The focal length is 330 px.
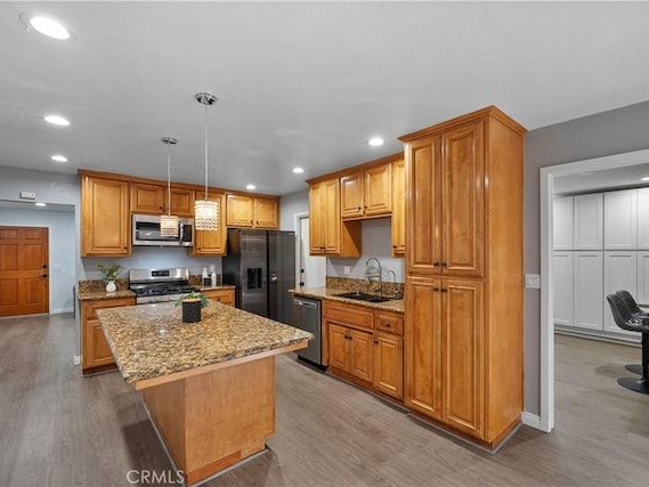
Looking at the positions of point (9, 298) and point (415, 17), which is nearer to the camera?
point (415, 17)

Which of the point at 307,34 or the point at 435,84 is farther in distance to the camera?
the point at 435,84

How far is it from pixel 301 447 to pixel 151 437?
116cm

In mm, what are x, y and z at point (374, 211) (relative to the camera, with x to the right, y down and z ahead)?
(567, -357, 3730)

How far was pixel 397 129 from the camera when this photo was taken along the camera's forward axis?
2750mm

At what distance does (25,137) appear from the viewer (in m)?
3.01

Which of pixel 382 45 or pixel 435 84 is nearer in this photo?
pixel 382 45

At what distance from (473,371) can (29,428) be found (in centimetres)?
348

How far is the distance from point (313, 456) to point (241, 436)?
52cm

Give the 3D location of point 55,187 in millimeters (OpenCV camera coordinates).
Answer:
(-3360, -699, 4280)

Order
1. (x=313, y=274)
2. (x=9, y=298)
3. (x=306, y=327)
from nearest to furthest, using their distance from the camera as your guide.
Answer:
(x=306, y=327)
(x=313, y=274)
(x=9, y=298)

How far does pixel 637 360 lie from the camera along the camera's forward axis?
408 centimetres

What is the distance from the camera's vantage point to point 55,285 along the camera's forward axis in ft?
25.3

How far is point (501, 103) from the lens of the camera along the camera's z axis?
7.29 feet

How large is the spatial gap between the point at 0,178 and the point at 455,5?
5.05 m

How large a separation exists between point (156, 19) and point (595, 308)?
6454 mm

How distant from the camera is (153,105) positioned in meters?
2.34

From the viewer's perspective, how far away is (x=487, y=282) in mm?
2306

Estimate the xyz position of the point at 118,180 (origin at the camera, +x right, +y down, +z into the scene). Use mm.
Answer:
(-2689, -819, 4445)

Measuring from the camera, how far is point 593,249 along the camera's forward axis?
523 cm

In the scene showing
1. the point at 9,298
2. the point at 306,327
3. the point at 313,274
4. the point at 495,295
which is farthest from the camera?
the point at 9,298

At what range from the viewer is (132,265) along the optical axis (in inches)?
192

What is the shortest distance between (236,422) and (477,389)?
1672mm
